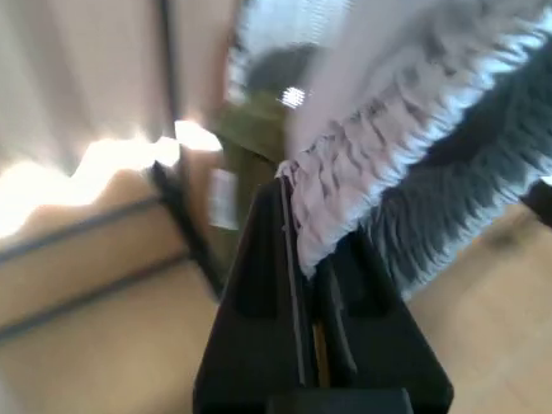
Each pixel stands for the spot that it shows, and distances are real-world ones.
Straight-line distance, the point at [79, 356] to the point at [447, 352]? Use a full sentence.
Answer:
Going straight from the point at [79, 356] to the point at [447, 352] covers 69.2 centimetres.
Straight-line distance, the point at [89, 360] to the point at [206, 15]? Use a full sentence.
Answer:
Going straight from the point at [89, 360] to the point at [206, 15] covers 67.6 centimetres.
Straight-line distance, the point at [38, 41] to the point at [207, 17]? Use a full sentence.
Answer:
Going straight from the point at [38, 41] to the point at [207, 17] covers 30.8 centimetres.
